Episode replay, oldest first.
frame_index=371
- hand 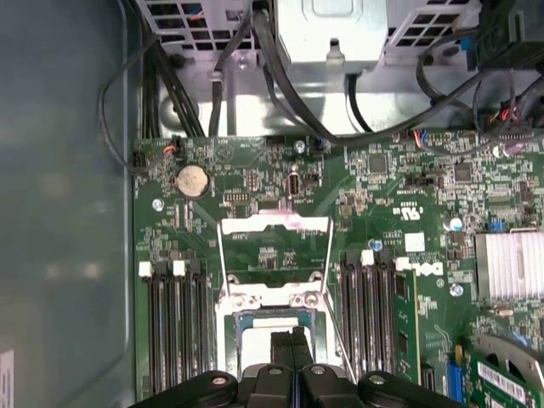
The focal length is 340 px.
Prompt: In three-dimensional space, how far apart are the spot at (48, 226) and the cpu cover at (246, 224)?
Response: about 8.9 centimetres

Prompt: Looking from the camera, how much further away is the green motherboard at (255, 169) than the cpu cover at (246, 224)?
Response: about 4.4 centimetres

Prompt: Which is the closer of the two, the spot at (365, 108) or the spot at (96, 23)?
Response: the spot at (96, 23)

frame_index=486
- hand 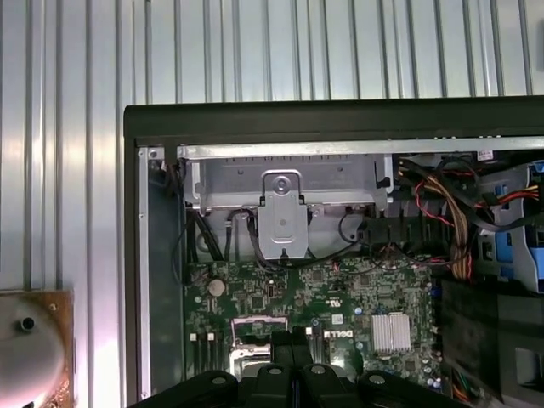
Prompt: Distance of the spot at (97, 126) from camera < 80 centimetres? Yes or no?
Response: yes

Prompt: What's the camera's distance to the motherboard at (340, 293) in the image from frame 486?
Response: about 41.3 centimetres

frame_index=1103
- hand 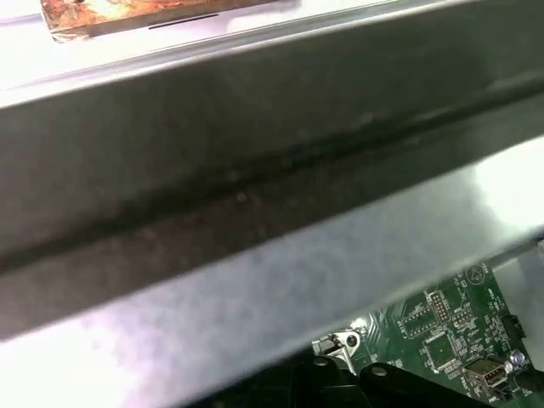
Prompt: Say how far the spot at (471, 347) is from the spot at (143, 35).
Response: about 26.0 centimetres

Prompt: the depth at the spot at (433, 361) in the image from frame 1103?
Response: about 17.7 centimetres

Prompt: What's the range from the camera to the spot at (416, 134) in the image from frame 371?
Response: about 20.9 centimetres

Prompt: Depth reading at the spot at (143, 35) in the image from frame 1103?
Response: about 20.1 centimetres

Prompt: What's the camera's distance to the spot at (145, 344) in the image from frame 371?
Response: about 21.4 centimetres

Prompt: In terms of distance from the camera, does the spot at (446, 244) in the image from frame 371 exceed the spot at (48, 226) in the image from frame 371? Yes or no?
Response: yes

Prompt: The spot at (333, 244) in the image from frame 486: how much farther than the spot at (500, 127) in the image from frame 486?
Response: about 15.4 centimetres

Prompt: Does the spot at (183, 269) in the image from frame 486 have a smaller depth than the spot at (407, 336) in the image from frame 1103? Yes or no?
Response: no

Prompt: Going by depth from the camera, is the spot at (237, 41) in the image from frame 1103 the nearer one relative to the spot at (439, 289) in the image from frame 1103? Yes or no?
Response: no

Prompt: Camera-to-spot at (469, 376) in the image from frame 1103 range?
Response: about 17.9 centimetres

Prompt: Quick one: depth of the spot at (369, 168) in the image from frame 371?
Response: about 22.6 centimetres

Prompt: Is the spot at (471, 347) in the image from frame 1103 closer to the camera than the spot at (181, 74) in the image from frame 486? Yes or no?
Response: yes

